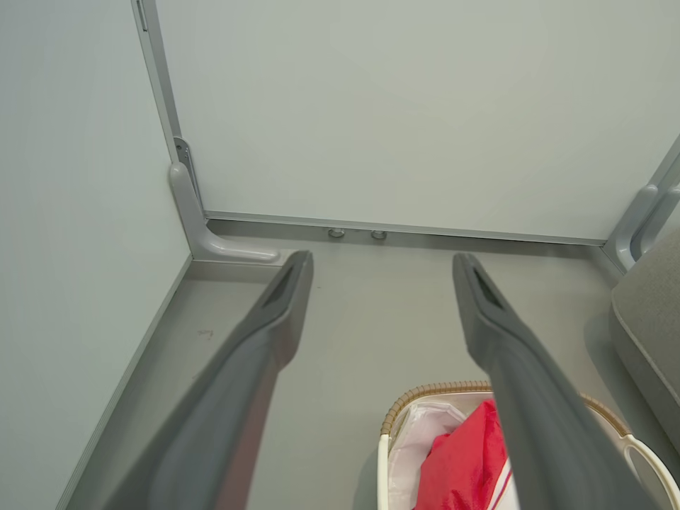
Estimate the camera's range to the point at (x=411, y=86).
a) 39 cm b) 57 cm
b) 57 cm
what is distance of the point at (x=671, y=353) to the camera
a) 22 cm b) 44 cm
b) 44 cm
How far off is the point at (x=320, y=37) from whoever took this picture?
a) 30 cm b) 52 cm
b) 52 cm
the point at (x=661, y=261) vs the point at (x=392, y=303), which is further away
a) the point at (x=392, y=303) b) the point at (x=661, y=261)
a) the point at (x=392, y=303)
So how far is the point at (x=215, y=250) from the point at (x=392, y=303)?
a) 19 cm b) 10 cm c) 35 cm
c) 35 cm
